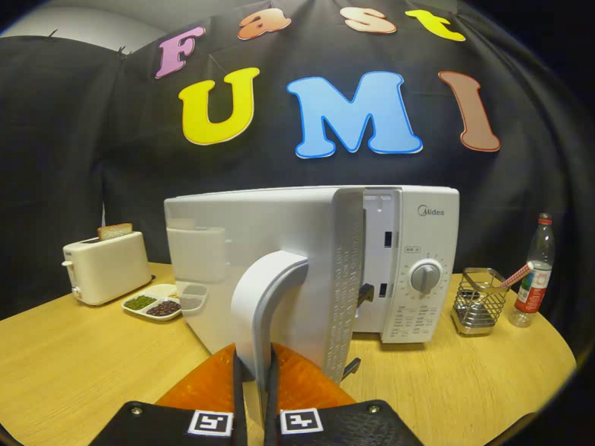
**Where along the depth axis is the surface at [439, 359], counting from the camera?
A: 7.5 cm B: 14.0 cm C: 26.1 cm**
C: 26.1 cm

**Which one is deeper in the image, the surface at [73, 148] or the surface at [106, 145]?
A: the surface at [106, 145] B: the surface at [73, 148]**
A: the surface at [106, 145]

**The surface at [51, 285] is how far from the camera?
A: 77.8 cm B: 53.4 cm**
B: 53.4 cm

**Between the surface at [51, 285] and the surface at [411, 396], how far is it?
A: 56.0 cm B: 29.3 cm C: 106.9 cm**
C: 106.9 cm

**Given the surface at [411, 396] and the surface at [430, 333], return the one closer to the camera.
A: the surface at [430, 333] B: the surface at [411, 396]**
B: the surface at [411, 396]

